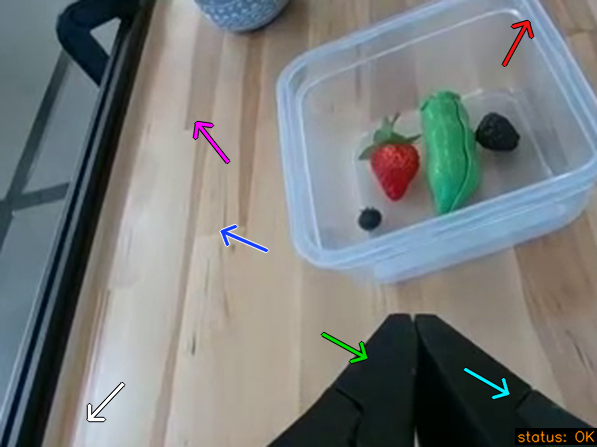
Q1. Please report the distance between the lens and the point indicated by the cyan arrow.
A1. Somewhere near 7.0 cm.

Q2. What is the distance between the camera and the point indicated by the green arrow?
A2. 8.4 cm or so.

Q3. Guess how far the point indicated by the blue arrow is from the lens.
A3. The point indicated by the blue arrow sits about 42.4 cm away.

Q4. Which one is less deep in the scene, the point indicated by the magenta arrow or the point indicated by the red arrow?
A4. The point indicated by the red arrow is in front.

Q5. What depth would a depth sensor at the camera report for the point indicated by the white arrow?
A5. 38.3 cm, roughly.

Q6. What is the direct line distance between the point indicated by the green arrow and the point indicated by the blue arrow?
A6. Roughly 34.6 cm in a straight line.

